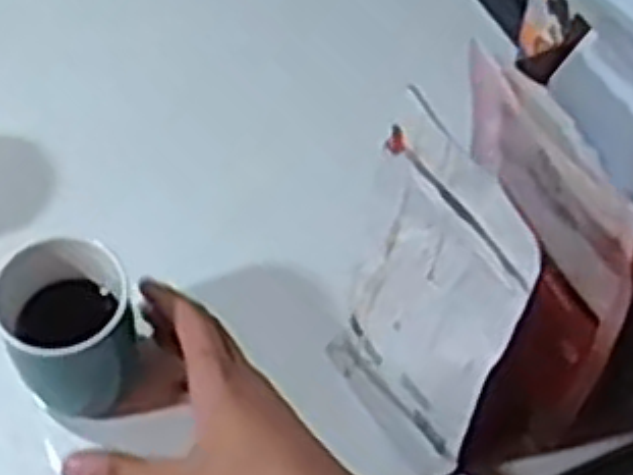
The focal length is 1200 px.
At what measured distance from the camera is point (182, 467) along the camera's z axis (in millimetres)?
515

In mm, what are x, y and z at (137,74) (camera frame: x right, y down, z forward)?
(-155, -141, 1031)

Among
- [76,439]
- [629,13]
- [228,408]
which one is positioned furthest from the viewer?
[76,439]

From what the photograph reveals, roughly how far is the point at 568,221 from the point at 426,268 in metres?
0.063

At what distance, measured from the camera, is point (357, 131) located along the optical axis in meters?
0.982

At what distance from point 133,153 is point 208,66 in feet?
0.330

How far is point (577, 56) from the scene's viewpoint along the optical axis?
0.537 meters

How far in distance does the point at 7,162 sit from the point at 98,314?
148 mm

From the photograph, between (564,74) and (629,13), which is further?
(564,74)

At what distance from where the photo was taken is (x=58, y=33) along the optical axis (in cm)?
100.3

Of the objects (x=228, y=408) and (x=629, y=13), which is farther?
(x=228, y=408)

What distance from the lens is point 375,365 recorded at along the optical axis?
1.976 ft

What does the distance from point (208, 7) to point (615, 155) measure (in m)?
0.564

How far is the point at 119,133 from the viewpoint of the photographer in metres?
1.044

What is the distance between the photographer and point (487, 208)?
47.2cm

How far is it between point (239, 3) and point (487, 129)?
50.4cm

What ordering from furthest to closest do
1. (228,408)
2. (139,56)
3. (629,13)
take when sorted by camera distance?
(139,56) → (228,408) → (629,13)

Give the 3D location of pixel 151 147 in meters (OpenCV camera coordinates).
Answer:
(-0.145, -0.079, 1.048)

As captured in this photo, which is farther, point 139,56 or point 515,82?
point 139,56

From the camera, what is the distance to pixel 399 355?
57.4 centimetres

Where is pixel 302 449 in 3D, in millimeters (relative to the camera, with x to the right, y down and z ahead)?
(-6, 93, 529)

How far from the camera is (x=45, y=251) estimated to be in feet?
1.895

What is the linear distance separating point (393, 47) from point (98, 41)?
0.821ft
